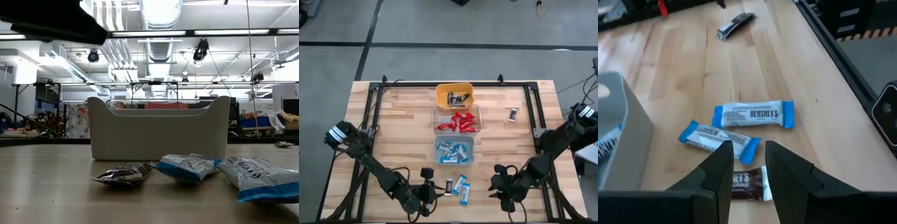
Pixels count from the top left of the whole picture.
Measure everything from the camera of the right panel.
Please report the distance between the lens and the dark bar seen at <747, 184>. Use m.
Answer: Roughly 0.187 metres
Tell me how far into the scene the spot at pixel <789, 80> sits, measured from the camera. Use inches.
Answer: Roughly 10.8 inches
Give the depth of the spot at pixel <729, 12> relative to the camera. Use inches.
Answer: Roughly 17.0 inches
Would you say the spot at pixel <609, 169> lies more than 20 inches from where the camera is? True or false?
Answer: False
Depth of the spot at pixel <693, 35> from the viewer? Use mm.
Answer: Roughly 397 millimetres
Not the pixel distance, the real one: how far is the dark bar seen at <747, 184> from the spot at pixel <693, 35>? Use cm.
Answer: Roughly 32.3 centimetres
